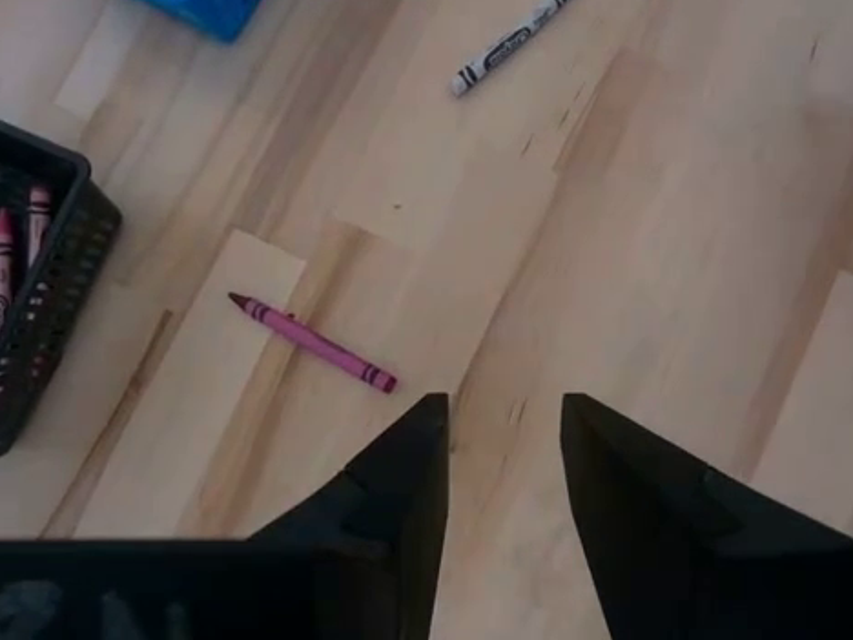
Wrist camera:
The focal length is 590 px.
Prompt: Side of the magenta crayon at column 323, row 349 with respect to the end effector: left or right?
Response: Left

Prompt: Determine the axial distance between the fingertips and the magenta crayon at column 323, row 349. A rough figure will do. Say it as you would aloud.
Response: One hundred sixty-one millimetres

Prompt: Distance from the jaw tips to the white crayon at column 511, row 42 along the approach axis? A rough figure will do. Say it as you would aloud.
Response: Two hundred twenty-four millimetres

